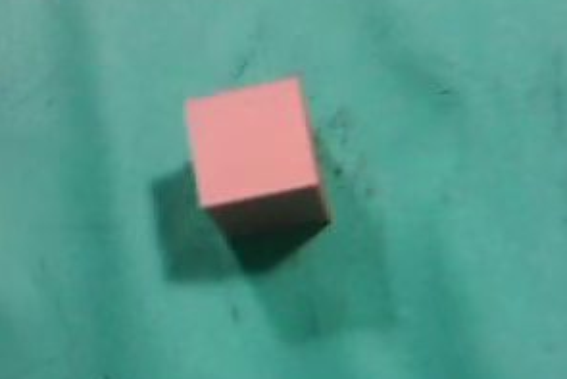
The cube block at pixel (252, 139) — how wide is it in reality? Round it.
It's about 3 cm across.
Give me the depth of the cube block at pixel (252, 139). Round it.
Its depth is about 24 cm.
